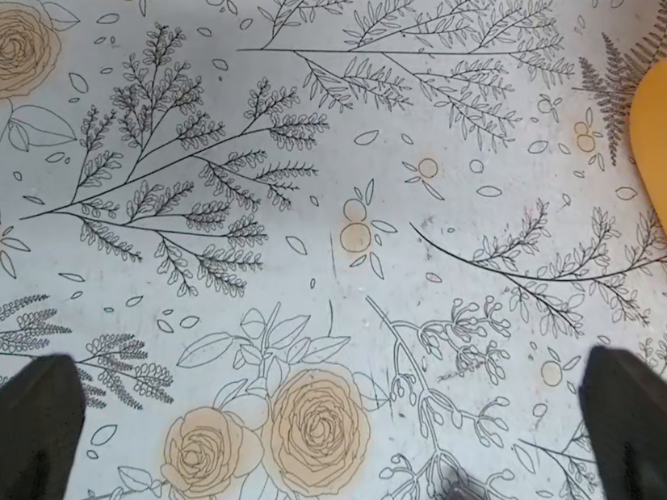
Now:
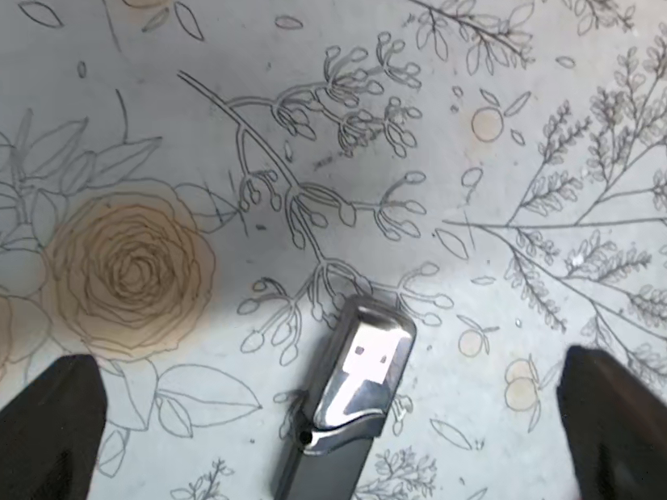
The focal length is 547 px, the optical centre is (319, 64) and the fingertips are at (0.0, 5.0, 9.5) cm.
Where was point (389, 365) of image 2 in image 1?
out of view
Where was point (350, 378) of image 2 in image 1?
out of view
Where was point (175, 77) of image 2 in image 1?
[364, 299]
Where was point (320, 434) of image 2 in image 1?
out of view
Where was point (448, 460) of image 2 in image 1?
out of view
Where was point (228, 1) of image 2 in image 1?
[400, 257]
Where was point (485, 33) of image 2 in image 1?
[552, 309]
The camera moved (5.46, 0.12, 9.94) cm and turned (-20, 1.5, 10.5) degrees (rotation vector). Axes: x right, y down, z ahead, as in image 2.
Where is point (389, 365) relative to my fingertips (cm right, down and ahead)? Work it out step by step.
Same point in image 1: out of view, so can't triangulate
Depth by eye: about 13.5 cm
Right of the camera: about 1.7 cm
Down from the camera: about 7.0 cm
Offset = (right, down, depth) - fingertips = (1.7, 7.0, 13.5) - (0.0, 5.0, 9.5) = (1.7, 2.0, 4.0) cm
Between the fingers? no
